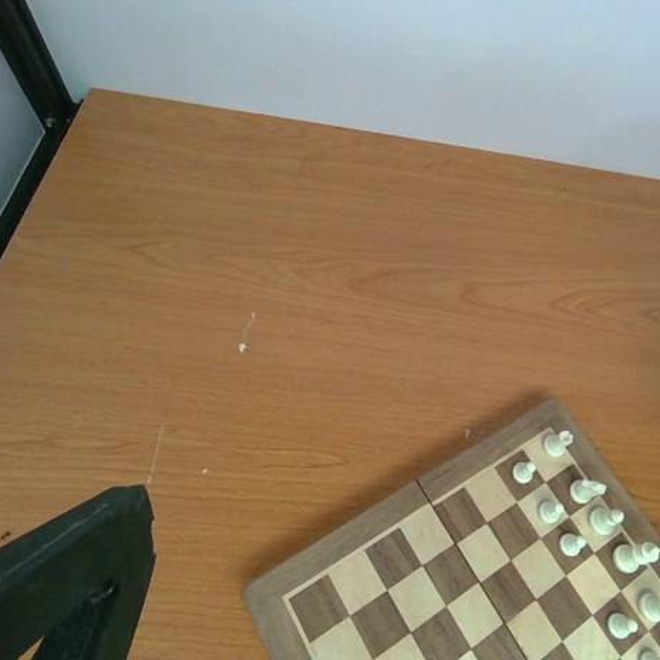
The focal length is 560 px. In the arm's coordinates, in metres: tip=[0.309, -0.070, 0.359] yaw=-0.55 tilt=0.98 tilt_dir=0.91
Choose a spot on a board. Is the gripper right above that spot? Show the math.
Board: pixel (454, 571)
Going straight down, the gripper lands at: (330, 614)
Offset right in the image ≈ 0.085 m
Offset up in the image ≈ 0.029 m
Image right, in the arm's axes = (cos(yaw), sin(yaw)) = (cos(-0.55), sin(-0.55)) = (0.853, -0.523)
Image up, in the arm's axes = (-sin(yaw), cos(yaw)) = (0.523, 0.853)
Move = offset right × image right + offset up × image up = 0.085 × (0.853, -0.523) + 0.029 × (0.523, 0.853) = (0.088, -0.020) m
Target = tip + move = (0.309, -0.070) + (0.088, -0.020) = (0.397, -0.090) m
Distance to move = √(0.088² + (-0.020)²) = 0.090 m
Lined up (within 0.02 m)? 0.090 ≥ 0.02, so no
